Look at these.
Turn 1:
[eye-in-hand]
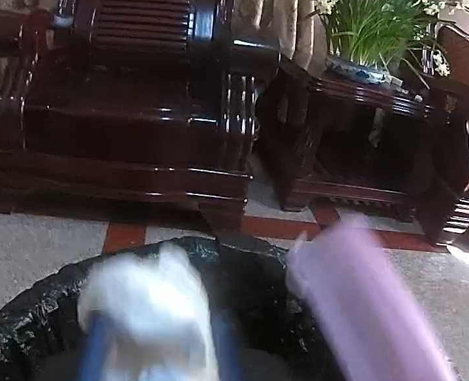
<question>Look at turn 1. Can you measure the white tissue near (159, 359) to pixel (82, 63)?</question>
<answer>1.56 m</answer>
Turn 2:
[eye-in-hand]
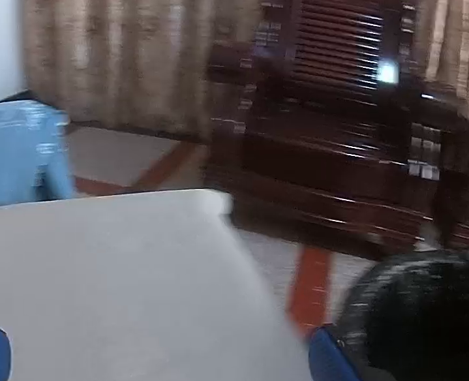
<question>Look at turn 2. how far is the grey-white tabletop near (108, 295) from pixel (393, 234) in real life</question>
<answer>1.08 m</answer>
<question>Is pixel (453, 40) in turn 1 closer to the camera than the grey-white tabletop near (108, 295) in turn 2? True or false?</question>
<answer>False</answer>
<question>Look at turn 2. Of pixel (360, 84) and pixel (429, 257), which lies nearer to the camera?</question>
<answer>Pixel (429, 257)</answer>
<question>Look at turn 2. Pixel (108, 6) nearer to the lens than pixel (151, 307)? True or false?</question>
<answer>False</answer>
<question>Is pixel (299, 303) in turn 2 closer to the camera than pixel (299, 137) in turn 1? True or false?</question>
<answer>True</answer>
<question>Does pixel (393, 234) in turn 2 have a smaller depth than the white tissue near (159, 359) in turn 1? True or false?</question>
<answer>False</answer>
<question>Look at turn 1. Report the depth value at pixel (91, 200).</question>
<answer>1.22 m</answer>
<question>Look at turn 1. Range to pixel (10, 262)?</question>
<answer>0.92 m</answer>
